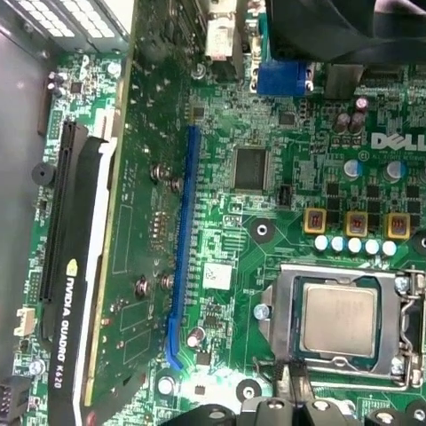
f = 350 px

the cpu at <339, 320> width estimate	3.2 centimetres
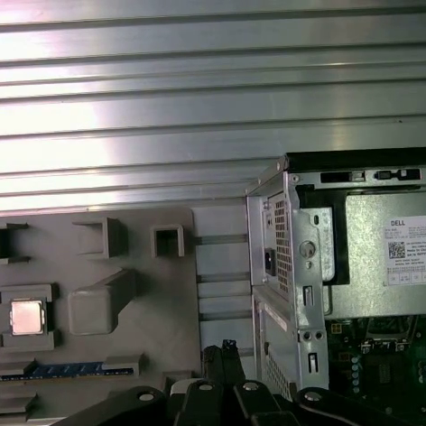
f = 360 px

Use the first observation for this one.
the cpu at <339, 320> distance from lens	15.5 centimetres
